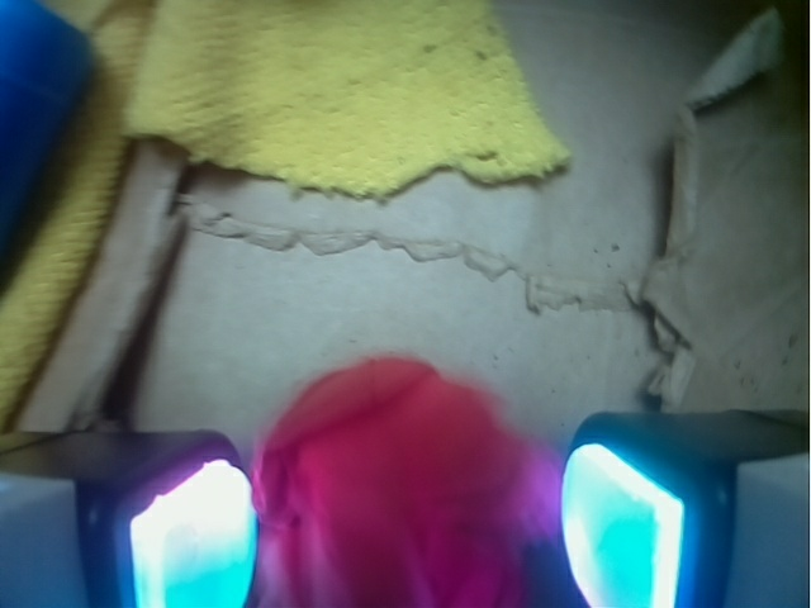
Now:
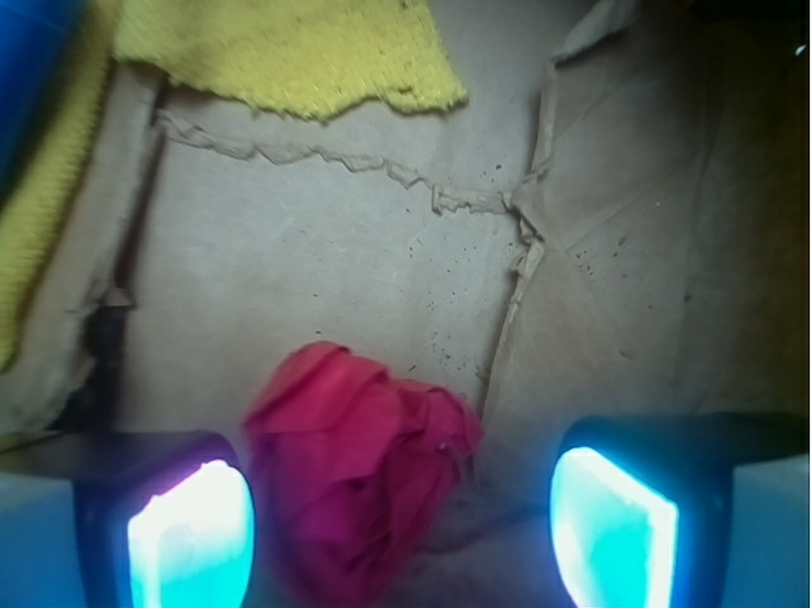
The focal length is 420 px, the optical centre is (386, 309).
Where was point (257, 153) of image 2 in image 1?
[297, 243]
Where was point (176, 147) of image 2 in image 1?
[199, 238]
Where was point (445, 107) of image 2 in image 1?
[541, 173]
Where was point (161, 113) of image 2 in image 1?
[183, 198]
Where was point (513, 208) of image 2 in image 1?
[644, 303]
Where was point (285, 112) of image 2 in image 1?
[333, 190]
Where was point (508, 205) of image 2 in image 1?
[636, 300]
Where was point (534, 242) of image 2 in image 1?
[678, 351]
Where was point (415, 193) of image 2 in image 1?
[502, 286]
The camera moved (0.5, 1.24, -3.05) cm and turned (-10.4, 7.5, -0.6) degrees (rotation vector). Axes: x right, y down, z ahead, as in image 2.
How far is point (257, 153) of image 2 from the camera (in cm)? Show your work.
Match in image 1: (297, 243)
Lens distortion: small
With the camera's turn undone = (297, 243) rotated by (10.4, -7.5, 0.6) degrees = (233, 156)
Shift in x = 233 − 257 = -24 px
Pixels from centre = 233 − 386 = -153 px
Depth = (focal length × move right − pixels from centre × move ahead) ÷ shift = (420 × 0.5 − (-153) × (-3.05)) ÷ (-24) = (210 − 466.65) ÷ (-24) = -256.65 ÷ (-24) = 10.7 cm
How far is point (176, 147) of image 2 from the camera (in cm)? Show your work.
Match in image 1: (199, 238)
Lens distortion: small
With the camera's turn undone = (199, 238) rotated by (10.4, -7.5, 0.6) degrees = (118, 145)
Shift in x = 118 − 176 = -58 px
Pixels from centre = 118 − 386 = -268 px
Depth = (focal length × move right − pixels from centre × move ahead) ÷ shift = (420 × 0.5 − (-268) × (-3.05)) ÷ (-58) = (210 − 817.4) ÷ (-58) = -607.4 ÷ (-58) = 10.5 cm
